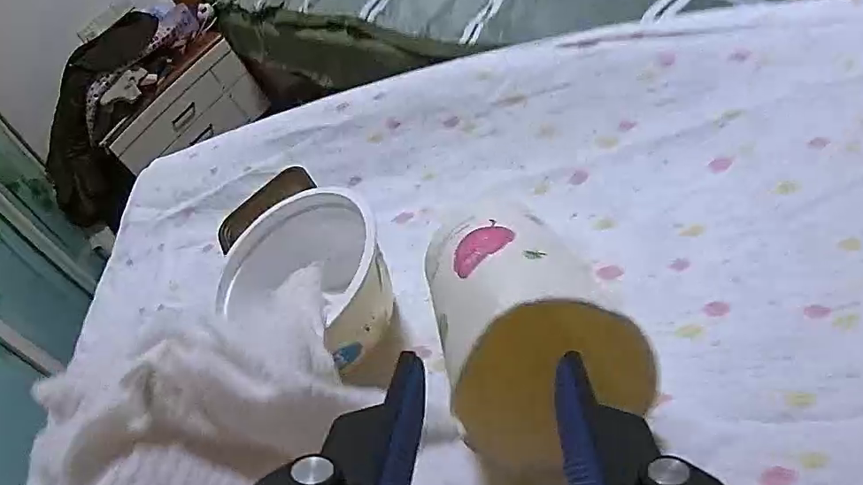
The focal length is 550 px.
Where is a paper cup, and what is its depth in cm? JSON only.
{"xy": [514, 300], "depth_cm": 13.2}
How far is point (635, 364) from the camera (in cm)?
14.0
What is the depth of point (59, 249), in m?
1.307
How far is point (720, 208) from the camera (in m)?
0.226
